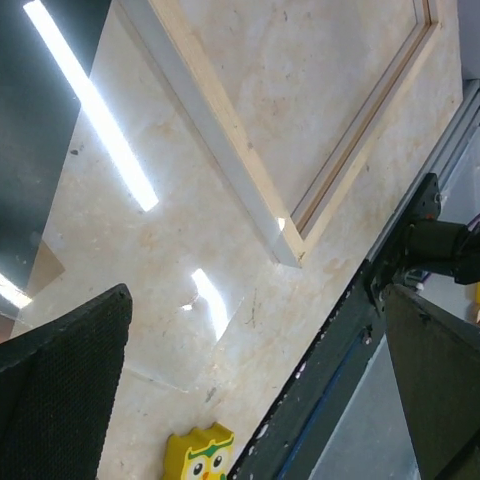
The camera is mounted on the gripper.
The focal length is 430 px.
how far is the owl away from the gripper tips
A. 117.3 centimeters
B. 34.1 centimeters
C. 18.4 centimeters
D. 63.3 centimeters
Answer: C
